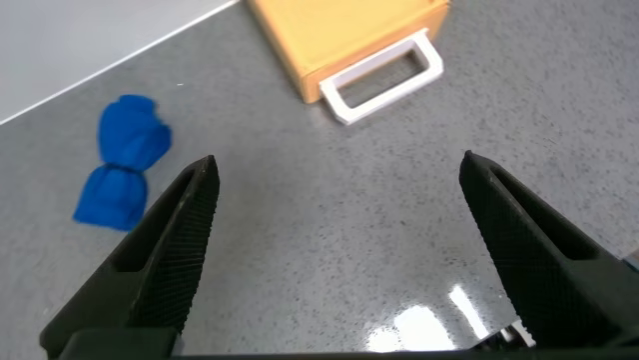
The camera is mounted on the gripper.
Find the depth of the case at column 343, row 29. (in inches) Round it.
around 15 inches
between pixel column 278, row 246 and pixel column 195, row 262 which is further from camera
pixel column 278, row 246
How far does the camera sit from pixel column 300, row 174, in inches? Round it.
around 17 inches
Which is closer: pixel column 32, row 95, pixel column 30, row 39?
pixel column 30, row 39
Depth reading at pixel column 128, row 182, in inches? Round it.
around 16 inches
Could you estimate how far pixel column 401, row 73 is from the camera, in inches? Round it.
around 17 inches
